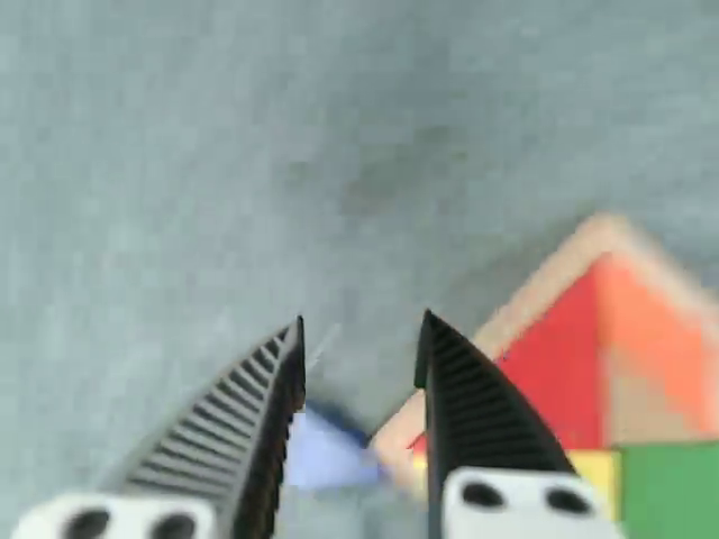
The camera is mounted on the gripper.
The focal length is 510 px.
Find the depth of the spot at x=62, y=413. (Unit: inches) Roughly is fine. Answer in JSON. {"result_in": 8}
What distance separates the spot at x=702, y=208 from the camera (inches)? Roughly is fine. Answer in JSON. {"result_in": 7}
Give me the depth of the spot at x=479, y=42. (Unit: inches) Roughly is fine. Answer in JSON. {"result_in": 8}
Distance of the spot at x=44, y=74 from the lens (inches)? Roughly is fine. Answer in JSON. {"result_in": 8}
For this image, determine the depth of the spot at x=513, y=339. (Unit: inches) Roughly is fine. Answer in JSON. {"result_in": 7}
